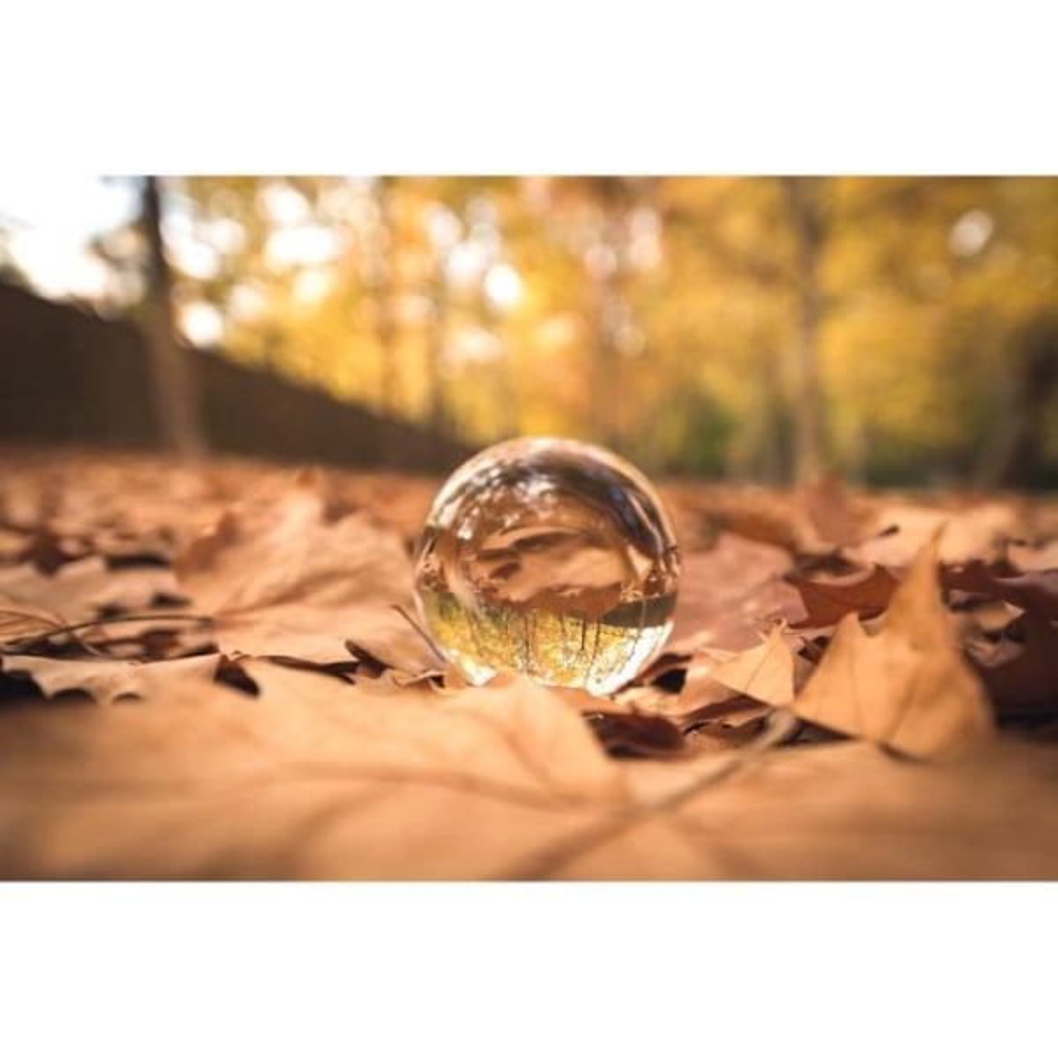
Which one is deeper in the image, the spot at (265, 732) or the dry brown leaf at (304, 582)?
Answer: the dry brown leaf at (304, 582)
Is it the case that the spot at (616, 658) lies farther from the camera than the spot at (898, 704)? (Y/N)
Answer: Y
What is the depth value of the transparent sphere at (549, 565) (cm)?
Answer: 47.3 centimeters
